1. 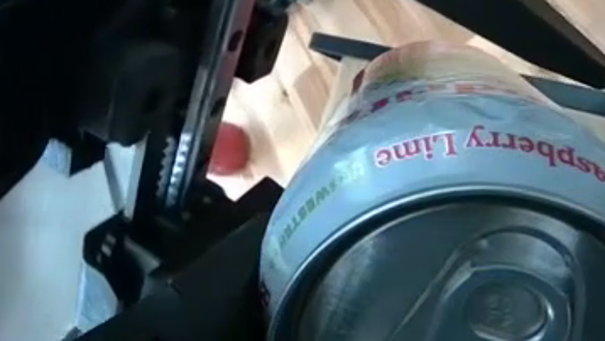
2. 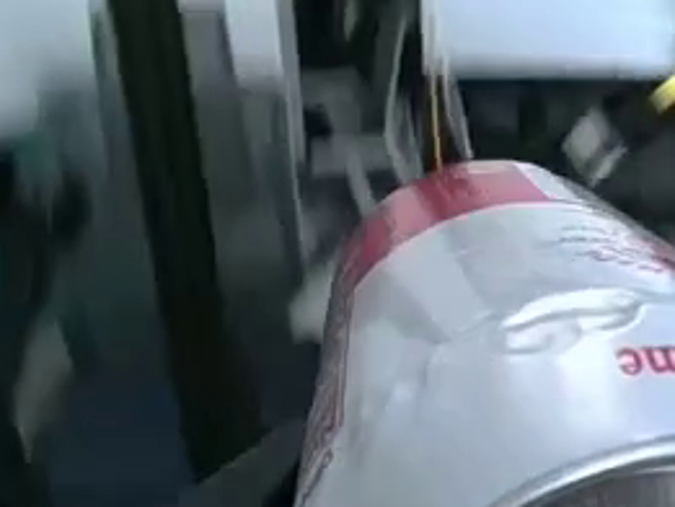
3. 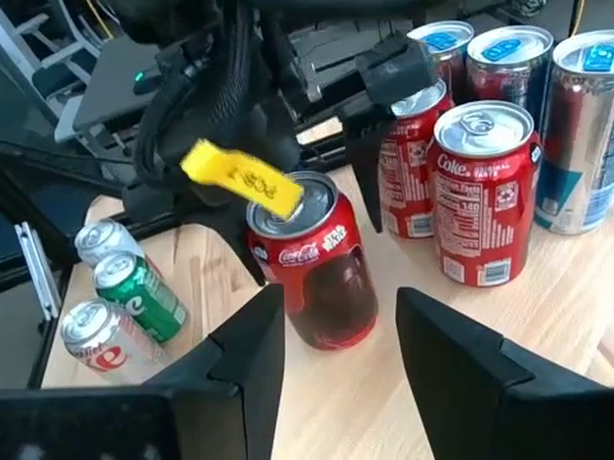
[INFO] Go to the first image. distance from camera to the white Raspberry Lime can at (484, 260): 3 in
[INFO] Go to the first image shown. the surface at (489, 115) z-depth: 3 in
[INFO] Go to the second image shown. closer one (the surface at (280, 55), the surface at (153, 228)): the surface at (153, 228)
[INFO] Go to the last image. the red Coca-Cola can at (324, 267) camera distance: 9 in
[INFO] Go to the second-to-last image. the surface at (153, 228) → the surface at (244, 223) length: 50 in
